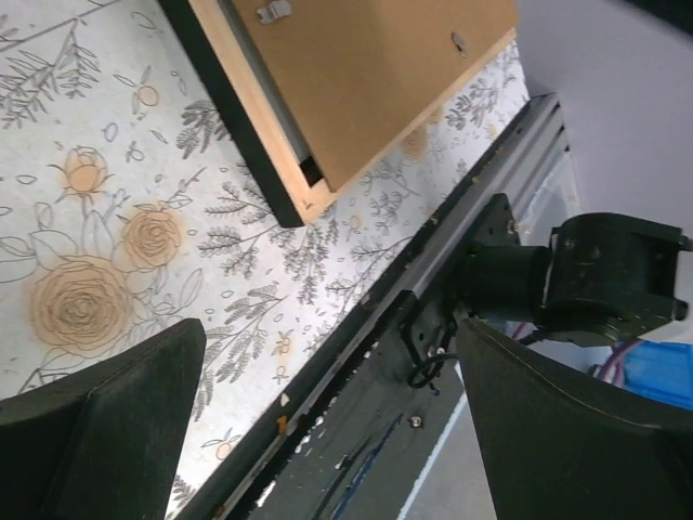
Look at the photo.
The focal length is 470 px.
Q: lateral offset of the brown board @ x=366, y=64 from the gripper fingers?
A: right: 1.9 centimetres
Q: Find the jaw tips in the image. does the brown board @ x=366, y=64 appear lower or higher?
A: higher
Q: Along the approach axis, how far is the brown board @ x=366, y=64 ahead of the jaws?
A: roughly 19.6 centimetres
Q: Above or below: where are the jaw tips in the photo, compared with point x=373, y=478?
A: above
